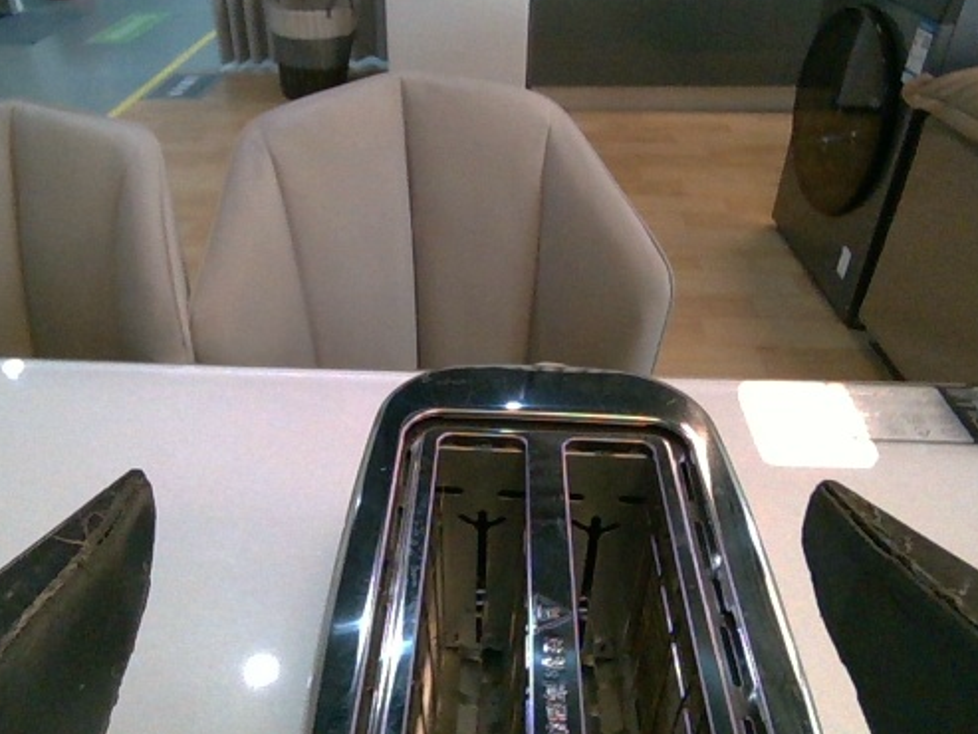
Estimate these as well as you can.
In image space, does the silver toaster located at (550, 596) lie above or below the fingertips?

In the photo, the silver toaster located at (550, 596) is below the fingertips.

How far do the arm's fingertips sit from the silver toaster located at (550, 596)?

The silver toaster located at (550, 596) is 7.3 in away.

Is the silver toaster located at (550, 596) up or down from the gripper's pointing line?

To aim directly at the silver toaster located at (550, 596), the end effector must shift, in its own frame, down.

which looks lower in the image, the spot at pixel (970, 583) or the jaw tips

In the image, the spot at pixel (970, 583) appears lower than the jaw tips.

